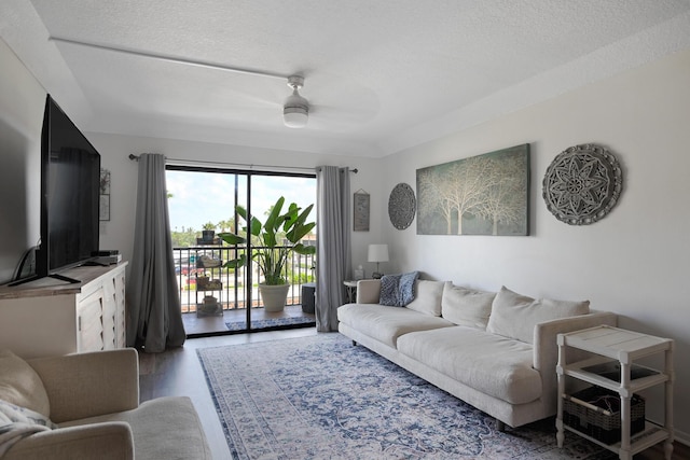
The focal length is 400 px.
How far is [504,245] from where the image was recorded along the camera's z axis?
11.9 ft

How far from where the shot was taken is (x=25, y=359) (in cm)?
182

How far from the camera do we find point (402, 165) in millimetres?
5176

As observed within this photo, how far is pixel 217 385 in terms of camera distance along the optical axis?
10.8 feet

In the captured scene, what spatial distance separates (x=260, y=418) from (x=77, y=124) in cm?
338

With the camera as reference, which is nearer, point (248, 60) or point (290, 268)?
point (248, 60)

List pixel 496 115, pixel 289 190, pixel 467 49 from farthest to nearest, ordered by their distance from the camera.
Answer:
1. pixel 289 190
2. pixel 496 115
3. pixel 467 49

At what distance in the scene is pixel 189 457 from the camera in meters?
1.44

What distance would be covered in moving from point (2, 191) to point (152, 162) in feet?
7.59

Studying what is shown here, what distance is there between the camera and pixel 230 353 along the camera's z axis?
410 centimetres

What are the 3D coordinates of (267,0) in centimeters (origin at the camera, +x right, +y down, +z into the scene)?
(-41, -121, 208)

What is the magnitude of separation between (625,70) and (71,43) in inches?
143

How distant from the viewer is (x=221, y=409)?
285cm

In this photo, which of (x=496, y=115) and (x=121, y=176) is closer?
(x=496, y=115)

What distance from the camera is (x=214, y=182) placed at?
4969 mm

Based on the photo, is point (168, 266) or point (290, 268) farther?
point (290, 268)

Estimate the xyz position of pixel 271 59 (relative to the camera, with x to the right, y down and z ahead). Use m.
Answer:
(-0.52, -1.20, 2.80)

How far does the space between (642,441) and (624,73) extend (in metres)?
2.28

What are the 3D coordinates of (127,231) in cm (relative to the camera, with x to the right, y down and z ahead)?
(-241, 1, 439)

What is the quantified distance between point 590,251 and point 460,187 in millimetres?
1460

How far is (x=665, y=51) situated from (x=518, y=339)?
2121 mm

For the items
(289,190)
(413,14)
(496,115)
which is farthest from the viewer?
(289,190)

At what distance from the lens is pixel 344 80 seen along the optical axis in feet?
10.5
